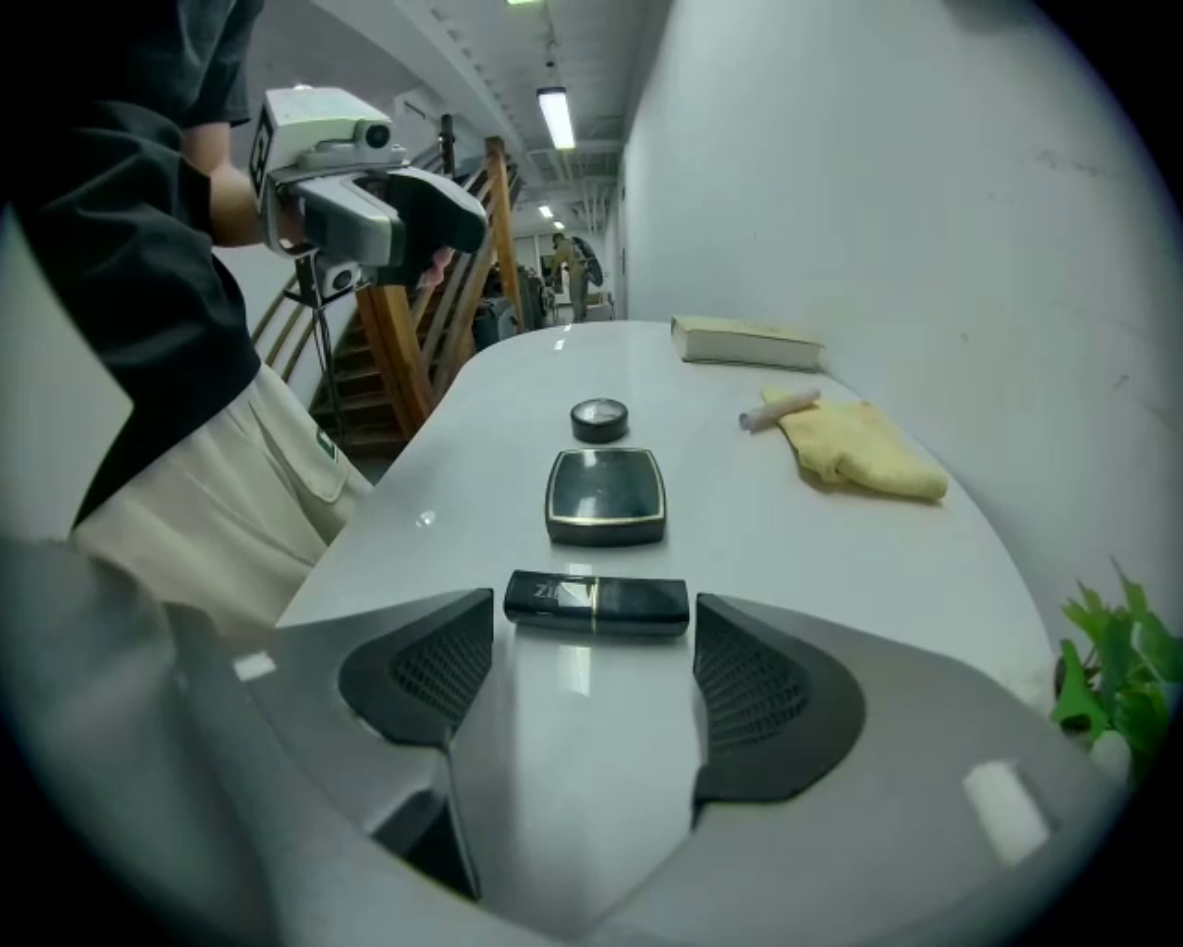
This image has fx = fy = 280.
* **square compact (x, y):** (605, 494)
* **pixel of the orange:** no orange visible
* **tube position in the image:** (597, 605)
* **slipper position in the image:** slipper not visible
